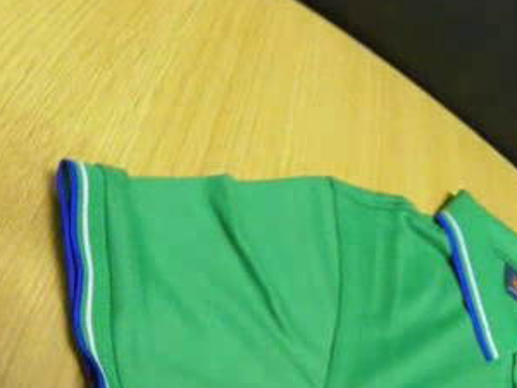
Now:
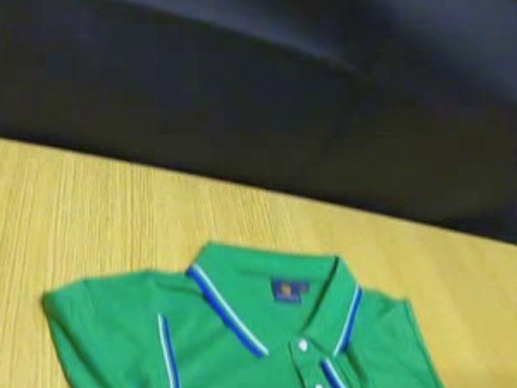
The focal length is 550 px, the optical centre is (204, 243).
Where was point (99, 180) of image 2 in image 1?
[349, 65]
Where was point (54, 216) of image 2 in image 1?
[296, 84]
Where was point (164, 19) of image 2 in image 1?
out of view
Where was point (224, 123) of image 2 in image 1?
[515, 62]
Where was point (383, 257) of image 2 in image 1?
out of view
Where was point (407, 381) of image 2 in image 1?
out of view
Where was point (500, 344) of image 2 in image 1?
out of view
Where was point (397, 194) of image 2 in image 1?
out of view
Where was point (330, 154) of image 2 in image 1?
out of view
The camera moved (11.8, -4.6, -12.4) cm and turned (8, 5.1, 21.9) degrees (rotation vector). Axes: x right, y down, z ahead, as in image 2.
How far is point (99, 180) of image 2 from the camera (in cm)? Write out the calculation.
Same point in image 1: (349, 65)
Lens distortion: too large to triangulate
Depth ≈ 50.8 cm
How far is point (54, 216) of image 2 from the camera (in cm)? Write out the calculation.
Same point in image 1: (296, 84)
Lens distortion: too large to triangulate
Depth ≈ 45.2 cm
